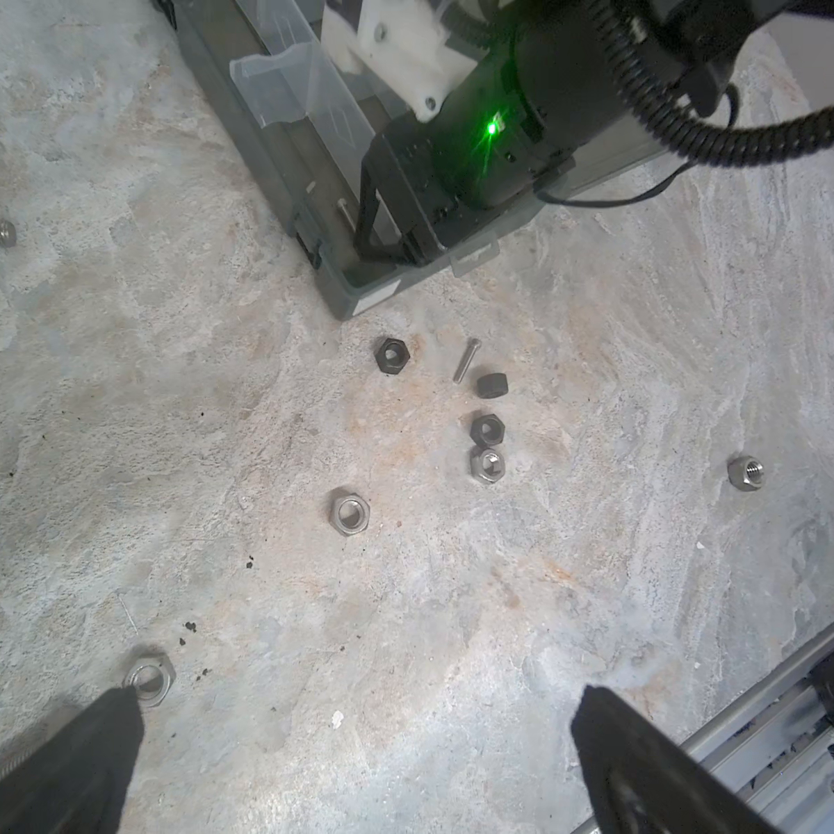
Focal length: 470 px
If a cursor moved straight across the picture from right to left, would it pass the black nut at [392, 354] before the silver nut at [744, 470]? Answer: no
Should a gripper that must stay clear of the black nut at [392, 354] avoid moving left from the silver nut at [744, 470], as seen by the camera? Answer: yes
